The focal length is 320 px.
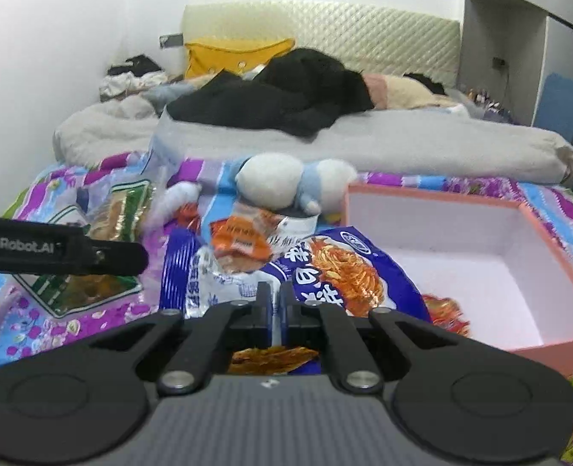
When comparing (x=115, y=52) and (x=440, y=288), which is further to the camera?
(x=115, y=52)

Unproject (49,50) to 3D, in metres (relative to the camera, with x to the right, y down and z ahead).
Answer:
(-1.130, -0.858, 0.998)

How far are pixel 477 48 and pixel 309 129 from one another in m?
1.725

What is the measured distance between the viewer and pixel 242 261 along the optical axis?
0.479m

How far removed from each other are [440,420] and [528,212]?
0.544 metres

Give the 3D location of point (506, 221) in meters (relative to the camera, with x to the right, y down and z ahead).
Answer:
(0.394, -0.013, 0.465)

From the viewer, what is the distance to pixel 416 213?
0.487 metres

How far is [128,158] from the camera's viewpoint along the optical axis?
2.258 feet

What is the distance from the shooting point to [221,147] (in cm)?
75.4

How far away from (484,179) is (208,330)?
0.807 meters

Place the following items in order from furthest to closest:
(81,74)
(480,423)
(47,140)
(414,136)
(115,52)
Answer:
(115,52) > (81,74) > (47,140) > (414,136) > (480,423)

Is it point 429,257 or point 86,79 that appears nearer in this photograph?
point 429,257

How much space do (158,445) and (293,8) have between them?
6.712ft

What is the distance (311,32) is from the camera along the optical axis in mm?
1626

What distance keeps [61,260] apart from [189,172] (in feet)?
1.870

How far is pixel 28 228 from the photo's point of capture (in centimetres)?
9.1

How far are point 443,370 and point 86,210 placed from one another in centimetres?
60.4

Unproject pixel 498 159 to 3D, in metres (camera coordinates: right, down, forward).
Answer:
(0.593, -0.193, 0.719)

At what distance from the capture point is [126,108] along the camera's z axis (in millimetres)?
904

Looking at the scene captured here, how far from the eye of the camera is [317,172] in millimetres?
559

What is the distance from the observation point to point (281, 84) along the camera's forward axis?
3.040 ft

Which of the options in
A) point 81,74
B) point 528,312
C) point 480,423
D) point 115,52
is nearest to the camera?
point 480,423
